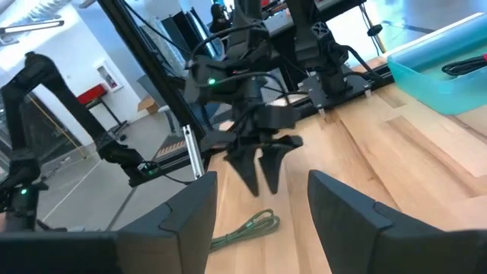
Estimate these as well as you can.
Q: What lateral correction lines the TCP up with the teal bin located at (453, 95) in inches?
A: 12.3 in to the right
Q: Forward gap along the approach axis between gripper tips and the teal bin located at (453, 95) in inches?
A: 10.8 in
